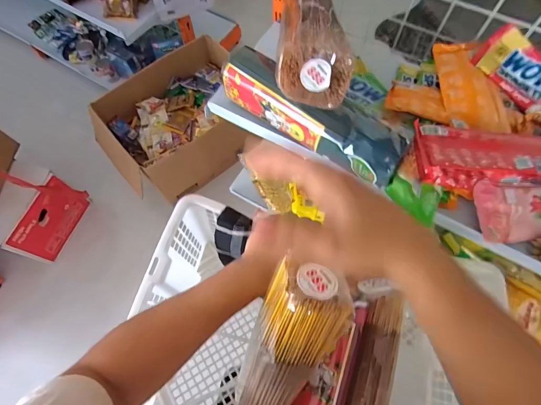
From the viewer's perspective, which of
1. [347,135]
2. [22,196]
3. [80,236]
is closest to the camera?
[347,135]

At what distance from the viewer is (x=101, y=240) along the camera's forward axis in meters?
1.478

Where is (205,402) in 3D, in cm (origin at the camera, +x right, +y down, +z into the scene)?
(-10.3, 31.7, 51.8)

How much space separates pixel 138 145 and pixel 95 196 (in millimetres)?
308

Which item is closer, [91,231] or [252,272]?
[252,272]

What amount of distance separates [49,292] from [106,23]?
1120 millimetres

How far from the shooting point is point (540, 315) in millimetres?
690

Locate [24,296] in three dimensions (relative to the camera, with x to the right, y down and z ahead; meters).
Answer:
(-1.023, 0.392, 1.358)

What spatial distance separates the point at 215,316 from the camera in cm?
37.0

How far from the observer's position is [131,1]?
1232 mm

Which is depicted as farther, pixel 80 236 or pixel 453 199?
pixel 80 236

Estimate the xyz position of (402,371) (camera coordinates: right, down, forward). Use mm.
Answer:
(220, 284, 547)

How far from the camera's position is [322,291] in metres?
0.303

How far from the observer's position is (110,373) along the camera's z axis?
31.8 cm

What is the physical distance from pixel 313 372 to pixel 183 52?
1.331 m

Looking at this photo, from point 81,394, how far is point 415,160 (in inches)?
19.19

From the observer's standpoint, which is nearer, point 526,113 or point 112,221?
point 526,113

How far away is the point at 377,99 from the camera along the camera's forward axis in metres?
0.566

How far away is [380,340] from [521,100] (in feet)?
1.518

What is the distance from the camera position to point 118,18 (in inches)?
49.32

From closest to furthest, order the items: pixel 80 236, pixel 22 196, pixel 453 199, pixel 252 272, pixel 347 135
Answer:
pixel 252 272
pixel 347 135
pixel 453 199
pixel 22 196
pixel 80 236

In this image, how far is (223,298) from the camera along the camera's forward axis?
1.232ft

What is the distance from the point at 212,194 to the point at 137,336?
45.04 inches
